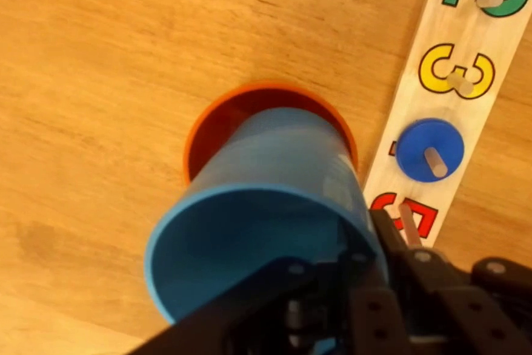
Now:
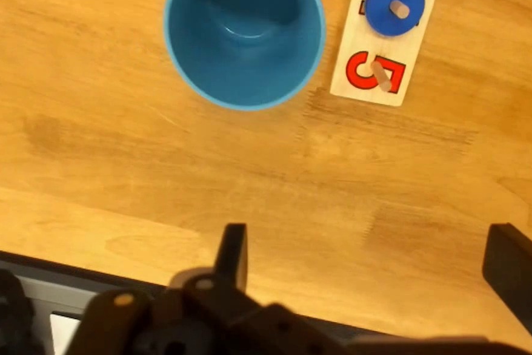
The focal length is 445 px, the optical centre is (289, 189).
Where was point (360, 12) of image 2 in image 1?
[390, 153]
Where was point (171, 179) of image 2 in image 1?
hidden
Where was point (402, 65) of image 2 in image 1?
[434, 210]
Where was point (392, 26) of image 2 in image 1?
[425, 172]
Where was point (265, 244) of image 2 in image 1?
out of view
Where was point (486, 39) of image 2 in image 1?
[531, 189]
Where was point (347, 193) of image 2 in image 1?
hidden
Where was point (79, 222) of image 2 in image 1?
[65, 333]
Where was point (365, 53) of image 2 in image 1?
[393, 195]
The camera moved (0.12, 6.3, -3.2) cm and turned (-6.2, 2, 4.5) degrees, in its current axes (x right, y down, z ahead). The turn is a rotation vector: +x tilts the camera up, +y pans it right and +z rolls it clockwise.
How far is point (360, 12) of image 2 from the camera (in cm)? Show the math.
In image 1: (390, 153)
Lens distortion: small
Corrected for the turn = (390, 153) rotated by (6.2, -2, -4.5) degrees = (370, 97)
Disparity in y = 97 - 12 = 85 px
Pixels from centre = 97 - 189 = -92 px
Depth = (focal length × move down - pixels from centre × move ahead) / disparity = (445 × 6.3 - (-92) × (-3.2)) / 85 = (2803.5 - 294.4) / 85 = 2509.1 / 85 = 29.5 cm
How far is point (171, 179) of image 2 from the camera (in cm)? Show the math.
In image 1: hidden, so can't triangulate
Depth by eye ≈ 37.7 cm
